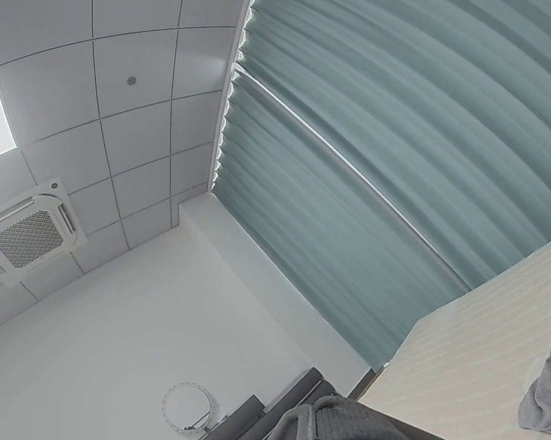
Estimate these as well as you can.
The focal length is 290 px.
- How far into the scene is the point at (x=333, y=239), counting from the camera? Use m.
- The depth is 2.392 metres.
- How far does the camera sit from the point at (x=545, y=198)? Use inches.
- 43.1 inches.
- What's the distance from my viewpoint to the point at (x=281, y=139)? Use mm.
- Looks like 2393 millimetres.
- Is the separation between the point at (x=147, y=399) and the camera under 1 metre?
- no
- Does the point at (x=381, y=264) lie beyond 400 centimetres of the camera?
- no
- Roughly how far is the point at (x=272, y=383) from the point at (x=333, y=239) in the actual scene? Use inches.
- About 64.8 inches apart.
